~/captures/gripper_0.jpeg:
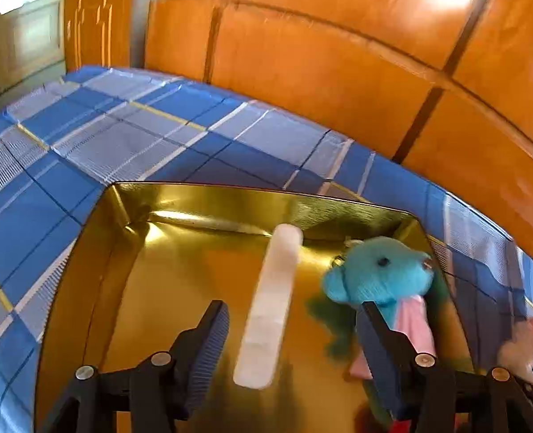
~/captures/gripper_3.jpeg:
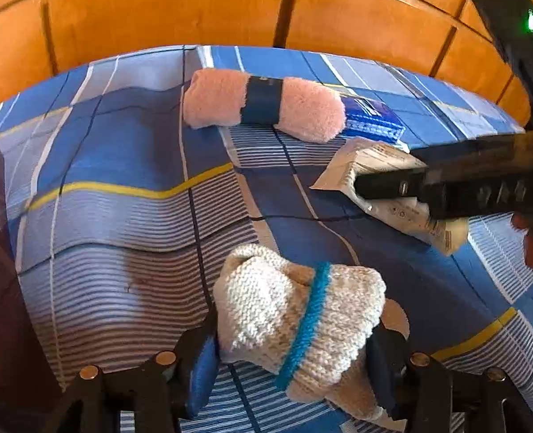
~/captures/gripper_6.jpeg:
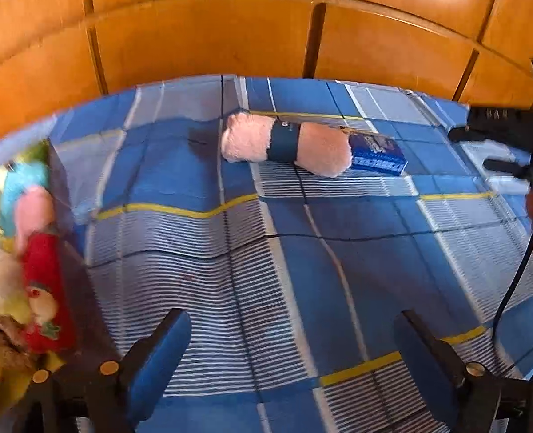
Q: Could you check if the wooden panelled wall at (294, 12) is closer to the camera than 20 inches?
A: yes
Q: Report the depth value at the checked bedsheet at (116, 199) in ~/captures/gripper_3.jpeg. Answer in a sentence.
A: The checked bedsheet at (116, 199) in ~/captures/gripper_3.jpeg appears at a camera distance of 6.2 inches.
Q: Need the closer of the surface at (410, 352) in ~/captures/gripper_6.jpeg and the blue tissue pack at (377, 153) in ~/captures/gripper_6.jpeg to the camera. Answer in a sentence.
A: Out of the surface at (410, 352) in ~/captures/gripper_6.jpeg and the blue tissue pack at (377, 153) in ~/captures/gripper_6.jpeg, closest to the camera is the surface at (410, 352) in ~/captures/gripper_6.jpeg.
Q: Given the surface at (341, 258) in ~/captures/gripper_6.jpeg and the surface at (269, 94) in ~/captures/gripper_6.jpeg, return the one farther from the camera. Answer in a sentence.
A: Depth comparison of the surface at (341, 258) in ~/captures/gripper_6.jpeg and the surface at (269, 94) in ~/captures/gripper_6.jpeg: the farther is the surface at (269, 94) in ~/captures/gripper_6.jpeg.
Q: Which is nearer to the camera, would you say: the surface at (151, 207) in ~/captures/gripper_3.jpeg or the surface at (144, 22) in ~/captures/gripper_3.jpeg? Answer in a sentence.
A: Between the surface at (151, 207) in ~/captures/gripper_3.jpeg and the surface at (144, 22) in ~/captures/gripper_3.jpeg, the one more in the foreground is the surface at (151, 207) in ~/captures/gripper_3.jpeg.
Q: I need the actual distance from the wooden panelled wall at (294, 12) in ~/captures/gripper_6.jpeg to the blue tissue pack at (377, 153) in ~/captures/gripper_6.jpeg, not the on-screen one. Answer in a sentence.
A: A straight line from the wooden panelled wall at (294, 12) in ~/captures/gripper_6.jpeg to the blue tissue pack at (377, 153) in ~/captures/gripper_6.jpeg would be 11.9 inches long.
